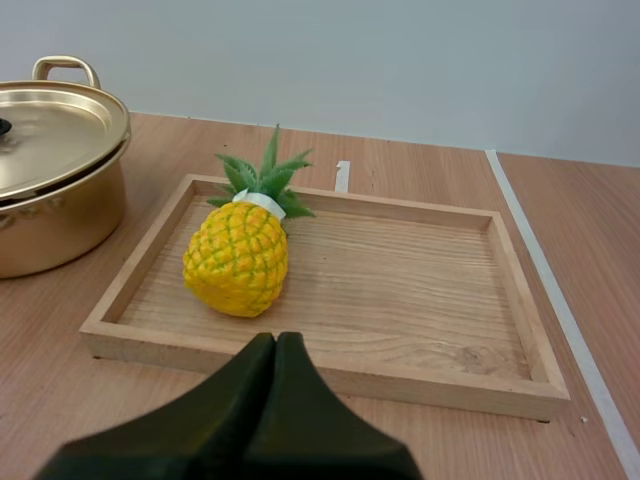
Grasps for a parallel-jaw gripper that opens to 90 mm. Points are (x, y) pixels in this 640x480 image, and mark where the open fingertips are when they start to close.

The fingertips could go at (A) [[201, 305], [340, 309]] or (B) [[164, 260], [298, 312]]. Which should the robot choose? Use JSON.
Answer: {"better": "B", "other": "slips"}

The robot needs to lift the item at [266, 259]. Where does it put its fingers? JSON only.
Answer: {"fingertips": [[167, 272], [305, 258]]}

